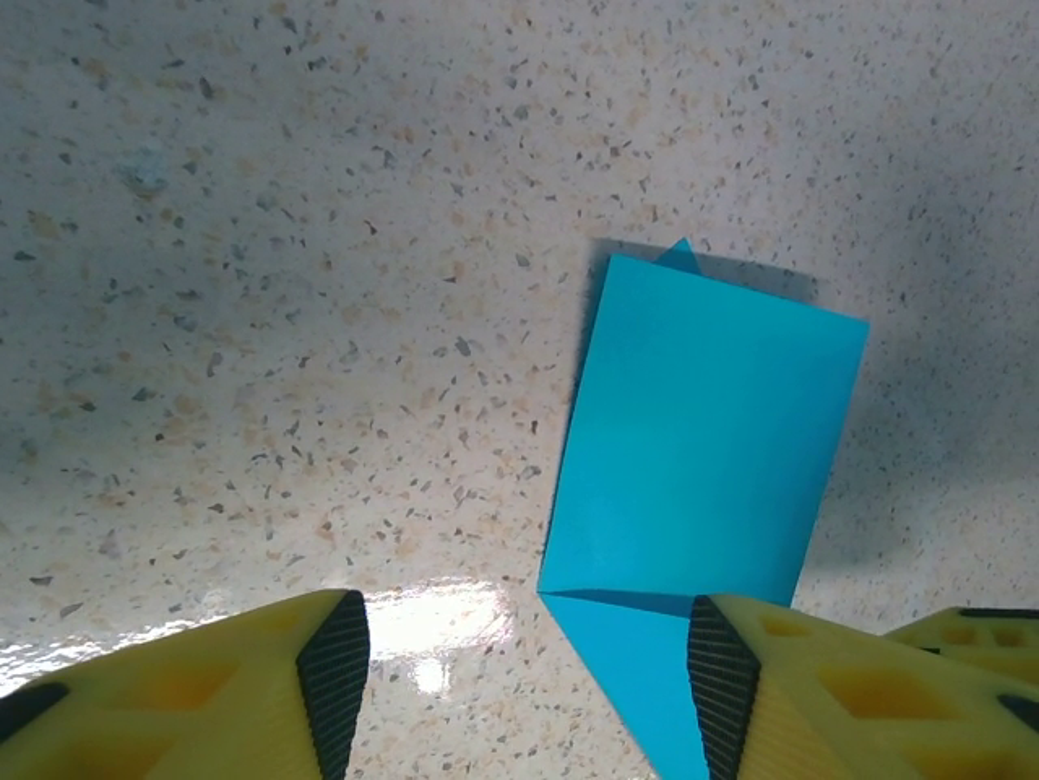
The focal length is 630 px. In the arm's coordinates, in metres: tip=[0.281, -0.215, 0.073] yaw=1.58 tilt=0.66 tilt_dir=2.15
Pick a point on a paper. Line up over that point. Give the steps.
Paper: pixel (716, 389)
Spot straight below the gripper: (380, 507)
Error right in the picture ~ 0.101 m
Error up in the picture ~ 0.021 m
Picture right, in the arm's axes = (cos(yaw), sin(yaw)) = (cos(1.58), sin(1.58)) = (-0.009, 1.000)
Picture up, in the arm's axes = (-sin(yaw), cos(yaw)) = (-1.000, -0.009)
Move = error right * picture right + error up * picture up = 0.101 * (-0.009, 1.000) + 0.021 * (-1.000, -0.009) = (-0.022, 0.101) m
New position = tip + move = (0.281, -0.215) + (-0.022, 0.101) = (0.259, -0.114) m
Length of the move = sqrt((-0.022)**2 + 0.101**2) = 0.103 m
Lined up to begin with (within 0.02 m)? 0.103 >= 0.02, so no
